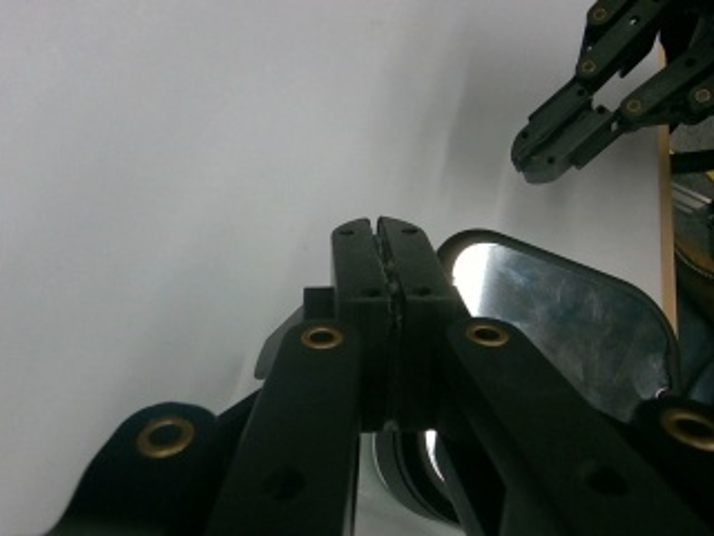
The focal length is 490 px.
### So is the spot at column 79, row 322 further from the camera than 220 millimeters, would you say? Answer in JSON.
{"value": false}

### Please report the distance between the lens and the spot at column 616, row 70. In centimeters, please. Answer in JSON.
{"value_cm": 20.9}

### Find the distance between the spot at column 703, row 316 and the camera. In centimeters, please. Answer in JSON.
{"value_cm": 34.7}

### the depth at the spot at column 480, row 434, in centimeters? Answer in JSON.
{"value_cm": 6.5}

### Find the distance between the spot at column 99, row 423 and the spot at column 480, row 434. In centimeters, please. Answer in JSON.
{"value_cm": 14.7}

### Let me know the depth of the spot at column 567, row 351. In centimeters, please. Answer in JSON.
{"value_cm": 13.3}

